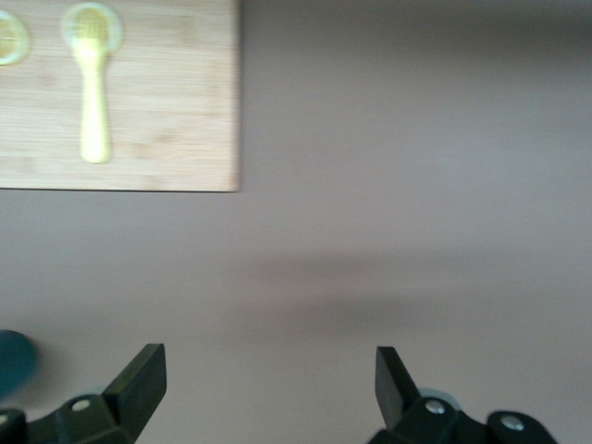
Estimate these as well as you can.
Which is nearer to us in this shot, point x=72, y=169 or point x=498, y=205? Answer: point x=72, y=169
Tell me the distance from the viewpoint to point x=474, y=56. Answer in mm. Answer: roughly 489 millimeters
Guess how far point x=257, y=426 is from the lens. Answer in mm. Answer: roughly 480 millimeters
how far away is point x=320, y=294 from the camera in this shot
Answer in mm. Answer: roughly 481 millimeters
How far back from the lens is point x=212, y=43, in mm? Answer: roughly 433 millimeters
What distance separates point x=394, y=144 from the camera, in mm? Answer: roughly 482 millimeters
Tell me the distance between point x=320, y=294 and point x=212, y=43. Answer in mm. Answer: roughly 345 millimeters
